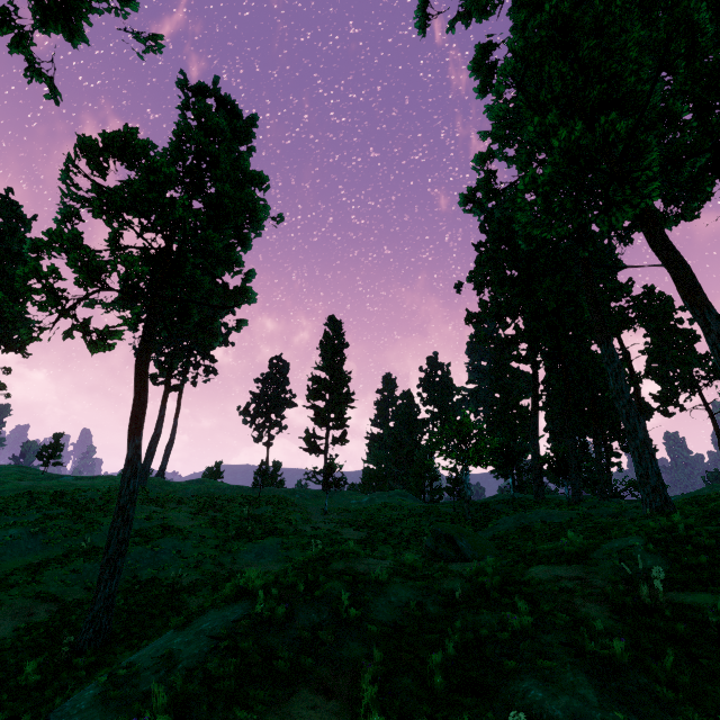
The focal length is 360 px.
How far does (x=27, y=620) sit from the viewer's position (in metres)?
12.9

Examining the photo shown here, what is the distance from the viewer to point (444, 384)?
62.9 m

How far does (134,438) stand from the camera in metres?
11.9

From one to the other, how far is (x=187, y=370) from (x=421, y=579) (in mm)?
47897

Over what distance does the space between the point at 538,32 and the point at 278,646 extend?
17307 millimetres

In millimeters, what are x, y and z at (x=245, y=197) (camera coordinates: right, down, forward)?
(-4929, -7017, 15539)

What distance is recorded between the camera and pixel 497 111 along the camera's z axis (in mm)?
12625

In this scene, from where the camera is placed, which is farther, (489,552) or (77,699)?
(489,552)

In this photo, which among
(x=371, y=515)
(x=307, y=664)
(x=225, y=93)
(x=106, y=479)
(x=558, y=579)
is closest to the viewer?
(x=307, y=664)

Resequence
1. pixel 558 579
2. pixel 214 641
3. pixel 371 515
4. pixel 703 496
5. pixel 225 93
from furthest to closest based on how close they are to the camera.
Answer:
pixel 371 515 > pixel 703 496 > pixel 225 93 > pixel 558 579 > pixel 214 641

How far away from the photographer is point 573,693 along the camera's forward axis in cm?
477

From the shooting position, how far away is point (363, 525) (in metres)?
26.7

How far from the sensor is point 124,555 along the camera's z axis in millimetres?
11047

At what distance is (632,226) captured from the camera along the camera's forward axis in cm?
2248

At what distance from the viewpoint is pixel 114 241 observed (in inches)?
598

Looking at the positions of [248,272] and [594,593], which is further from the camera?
[248,272]

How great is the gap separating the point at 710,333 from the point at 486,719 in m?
9.80

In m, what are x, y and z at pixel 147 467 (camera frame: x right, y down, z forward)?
(-19.94, 10.10, 33.84)

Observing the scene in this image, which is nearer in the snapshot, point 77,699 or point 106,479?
point 77,699

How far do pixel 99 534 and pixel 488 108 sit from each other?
28.9 metres

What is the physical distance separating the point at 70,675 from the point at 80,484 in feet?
99.3

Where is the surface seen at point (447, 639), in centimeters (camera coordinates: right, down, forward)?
(150, 482, 621)

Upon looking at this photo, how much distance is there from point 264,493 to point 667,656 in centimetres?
3668
